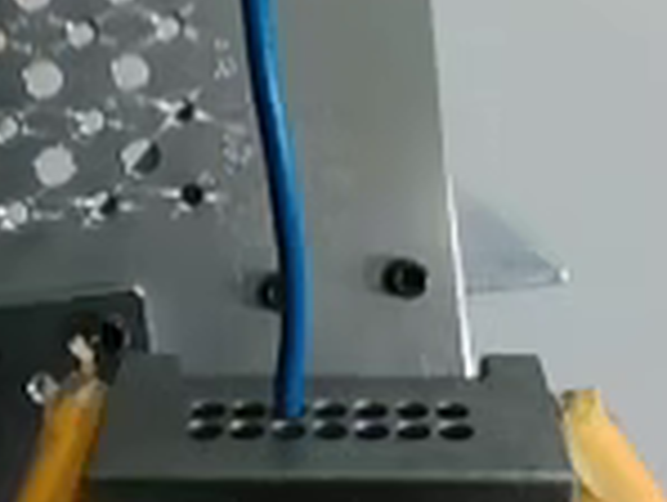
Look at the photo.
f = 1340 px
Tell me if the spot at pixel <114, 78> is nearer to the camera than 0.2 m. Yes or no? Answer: no
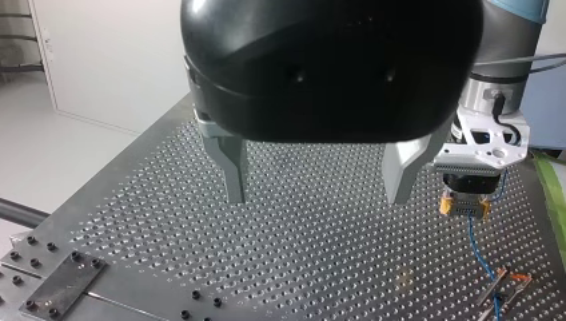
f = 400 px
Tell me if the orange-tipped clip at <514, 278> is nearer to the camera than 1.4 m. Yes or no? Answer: yes
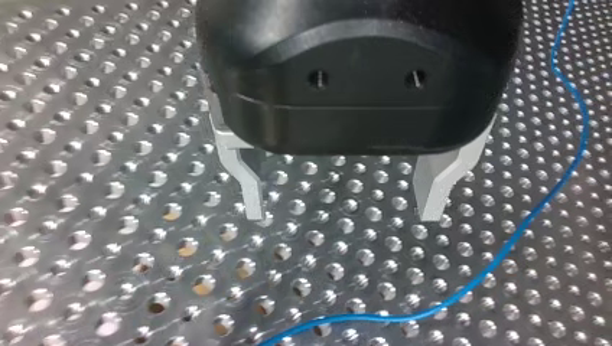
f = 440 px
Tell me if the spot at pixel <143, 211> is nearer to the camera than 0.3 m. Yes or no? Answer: yes
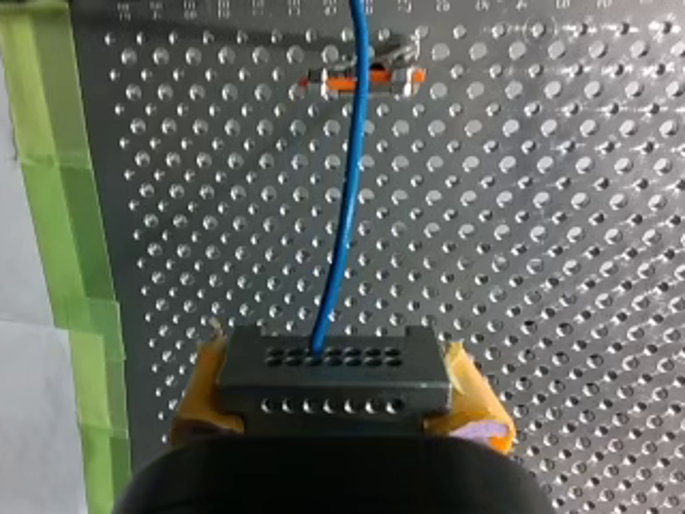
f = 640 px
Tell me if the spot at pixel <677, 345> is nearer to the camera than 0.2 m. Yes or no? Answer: no
